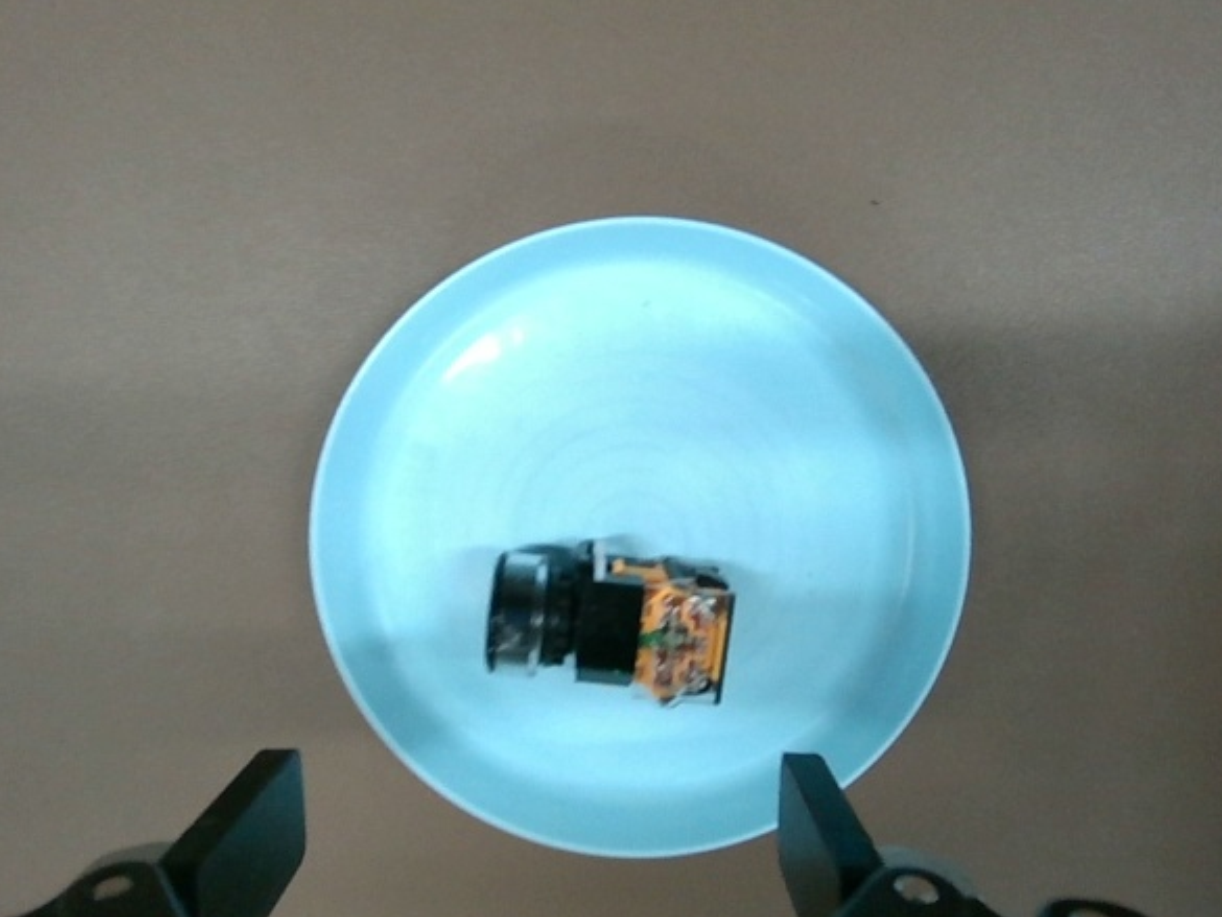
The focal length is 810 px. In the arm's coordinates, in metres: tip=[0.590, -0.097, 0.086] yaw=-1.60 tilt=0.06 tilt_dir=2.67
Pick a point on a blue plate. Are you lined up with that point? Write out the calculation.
Blue plate: pixel (838, 402)
Where the gripper would land: (565, 655)
Gap right in the image ≈ 0.080 m
Gap up in the image ≈ 0.076 m
Image right, in the arm's axes = (cos(yaw), sin(yaw)) = (cos(-1.60), sin(-1.60)) = (-0.029, -1.000)
Image up, in the arm's axes = (-sin(yaw), cos(yaw)) = (1.000, -0.029)
Move = gap right × image right + gap up × image up = 0.080 × (-0.029, -1.000) + 0.076 × (1.000, -0.029) = (0.074, -0.082) m
Target = tip + move = (0.590, -0.097) + (0.074, -0.082) = (0.664, -0.179) m
Distance to move = √(0.074² + (-0.082)²) = 0.110 m
Lined up (within 0.02 m)? 0.110 ≥ 0.02, so no
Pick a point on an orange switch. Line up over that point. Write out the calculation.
Orange switch: pixel (640, 633)
Where the gripper would land: (565, 655)
Gap right in the image ≈ 0.023 m
Gap up in the image ≈ 0.016 m
Image right, in the arm's axes = (cos(yaw), sin(yaw)) = (cos(-1.60), sin(-1.60)) = (-0.029, -1.000)
Image up, in the arm's axes = (-sin(yaw), cos(yaw)) = (1.000, -0.029)
Move = gap right × image right + gap up × image up = 0.023 × (-0.029, -1.000) + 0.016 × (1.000, -0.029) = (0.015, -0.023) m
Target = tip + move = (0.590, -0.097) + (0.015, -0.023) = (0.605, -0.120) m
Distance to move = √(0.015² + (-0.023)²) = 0.027 m
Lined up already (within 0.02 m)? 0.027 ≥ 0.02, so no
